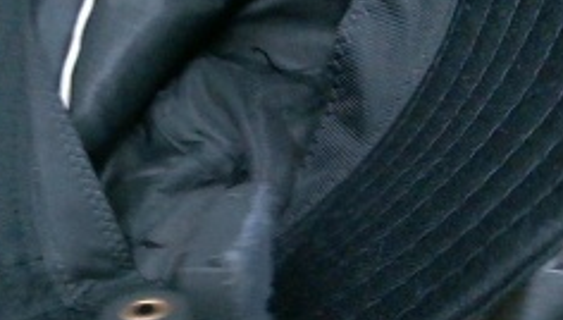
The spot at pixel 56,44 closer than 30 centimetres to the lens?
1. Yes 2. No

1. Yes

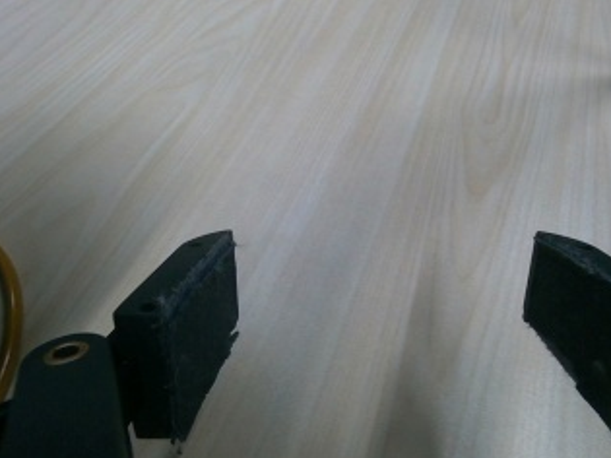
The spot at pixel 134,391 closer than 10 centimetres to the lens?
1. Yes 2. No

1. Yes

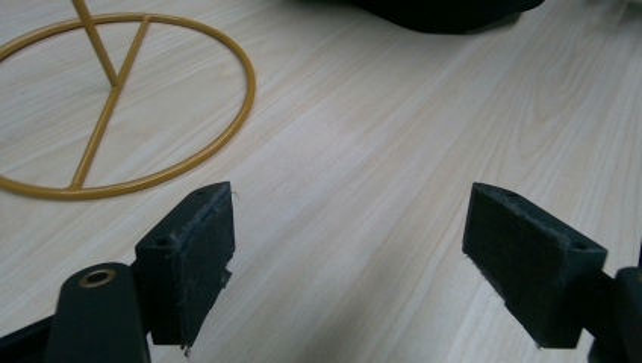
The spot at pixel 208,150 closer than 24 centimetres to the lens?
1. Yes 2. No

1. Yes

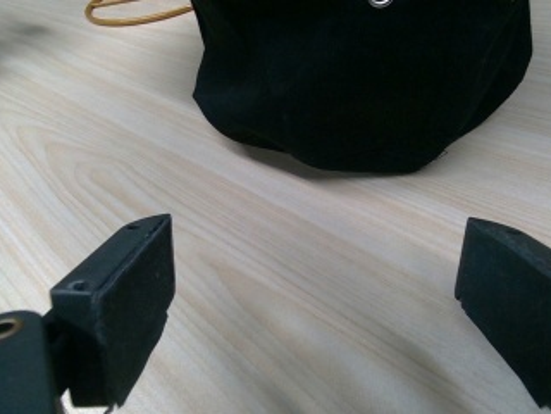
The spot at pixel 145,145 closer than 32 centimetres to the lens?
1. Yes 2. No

1. Yes

